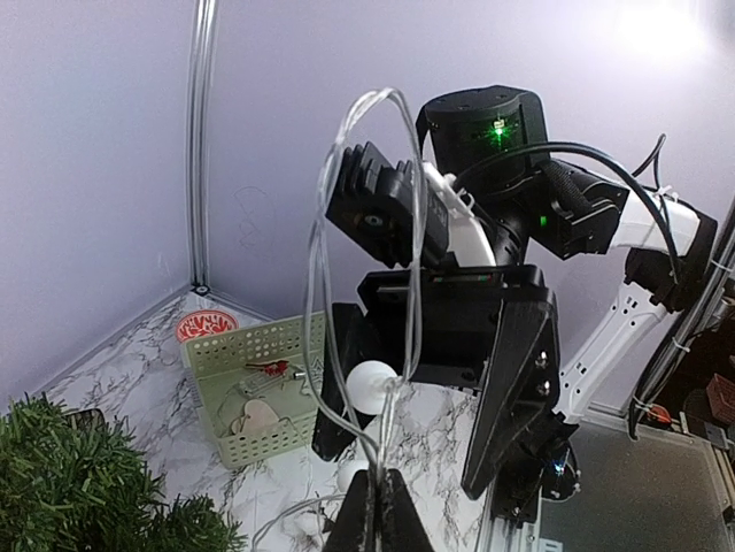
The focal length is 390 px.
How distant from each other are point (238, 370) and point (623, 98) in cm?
76.3

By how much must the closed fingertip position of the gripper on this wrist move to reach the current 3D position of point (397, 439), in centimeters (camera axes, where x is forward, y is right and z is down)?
(46.9, 3.5, 18.6)

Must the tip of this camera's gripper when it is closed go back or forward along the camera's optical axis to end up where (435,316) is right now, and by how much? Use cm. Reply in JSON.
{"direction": "forward", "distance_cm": 8.1}

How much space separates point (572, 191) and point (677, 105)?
43.6 centimetres

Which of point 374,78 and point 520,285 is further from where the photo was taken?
point 374,78

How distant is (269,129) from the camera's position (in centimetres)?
67.4

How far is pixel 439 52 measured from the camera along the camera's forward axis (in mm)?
523

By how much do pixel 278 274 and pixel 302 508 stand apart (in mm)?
498

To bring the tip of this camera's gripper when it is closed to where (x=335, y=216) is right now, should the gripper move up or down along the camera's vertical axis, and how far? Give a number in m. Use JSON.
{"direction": "up", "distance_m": 0.078}

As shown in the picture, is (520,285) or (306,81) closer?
(520,285)

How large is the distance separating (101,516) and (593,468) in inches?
26.65

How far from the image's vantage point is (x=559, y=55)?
1.514 feet

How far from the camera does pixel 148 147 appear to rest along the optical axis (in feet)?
2.044

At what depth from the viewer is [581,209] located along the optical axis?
0.739 feet

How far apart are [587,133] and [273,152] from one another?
1.806 ft

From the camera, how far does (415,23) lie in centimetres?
51.2

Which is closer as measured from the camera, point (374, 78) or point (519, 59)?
point (519, 59)

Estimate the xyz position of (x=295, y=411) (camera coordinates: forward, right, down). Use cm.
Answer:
(57.6, -12.4, 19.9)

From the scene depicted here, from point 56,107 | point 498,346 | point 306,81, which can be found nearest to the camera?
point 498,346

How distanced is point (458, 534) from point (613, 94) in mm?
659

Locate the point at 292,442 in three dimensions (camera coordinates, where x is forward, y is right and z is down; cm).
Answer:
(50.3, -11.5, 22.1)

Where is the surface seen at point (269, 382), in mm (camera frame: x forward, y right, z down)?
(620, -177, 165)

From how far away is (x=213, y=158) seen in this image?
74.2 cm

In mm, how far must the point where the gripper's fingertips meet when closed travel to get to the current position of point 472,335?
94

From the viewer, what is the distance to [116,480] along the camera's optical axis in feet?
0.514

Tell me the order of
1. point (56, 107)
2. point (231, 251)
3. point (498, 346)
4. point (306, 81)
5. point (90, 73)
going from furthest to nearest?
point (231, 251) → point (306, 81) → point (90, 73) → point (56, 107) → point (498, 346)

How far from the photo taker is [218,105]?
2.248 ft
